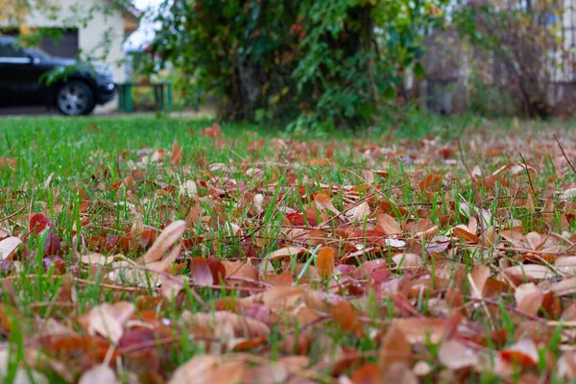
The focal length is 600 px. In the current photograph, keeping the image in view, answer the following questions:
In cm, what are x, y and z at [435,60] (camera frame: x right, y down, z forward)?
(269, -241, 1096)

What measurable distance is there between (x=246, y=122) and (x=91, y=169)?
3.68 meters

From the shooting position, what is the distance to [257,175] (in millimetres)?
2486

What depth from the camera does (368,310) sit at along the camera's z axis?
1013mm

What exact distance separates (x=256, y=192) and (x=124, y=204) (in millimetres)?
504

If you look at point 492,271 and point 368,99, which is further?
point 368,99

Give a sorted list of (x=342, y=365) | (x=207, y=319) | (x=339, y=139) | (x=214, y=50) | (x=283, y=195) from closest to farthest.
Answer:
(x=342, y=365), (x=207, y=319), (x=283, y=195), (x=339, y=139), (x=214, y=50)

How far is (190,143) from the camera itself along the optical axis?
11.8 ft

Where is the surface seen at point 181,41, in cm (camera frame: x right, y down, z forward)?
(-107, -152, 609)

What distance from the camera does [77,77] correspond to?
12.5 meters

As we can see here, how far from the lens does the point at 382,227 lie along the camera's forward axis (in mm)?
1559

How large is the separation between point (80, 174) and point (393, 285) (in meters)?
1.65

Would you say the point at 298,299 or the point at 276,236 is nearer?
the point at 298,299

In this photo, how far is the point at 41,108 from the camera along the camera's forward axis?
1602cm

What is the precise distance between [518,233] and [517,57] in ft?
24.6

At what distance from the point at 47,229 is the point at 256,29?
15.1 ft

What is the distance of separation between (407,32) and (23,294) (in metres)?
4.28

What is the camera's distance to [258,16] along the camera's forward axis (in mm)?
5445

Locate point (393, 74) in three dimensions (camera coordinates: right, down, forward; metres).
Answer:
(0.92, -1.03, 5.26)

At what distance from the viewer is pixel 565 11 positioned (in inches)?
321

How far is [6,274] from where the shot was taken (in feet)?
3.99

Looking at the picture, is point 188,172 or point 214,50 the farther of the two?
point 214,50

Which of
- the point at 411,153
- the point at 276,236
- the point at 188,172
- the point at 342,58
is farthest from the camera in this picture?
the point at 342,58
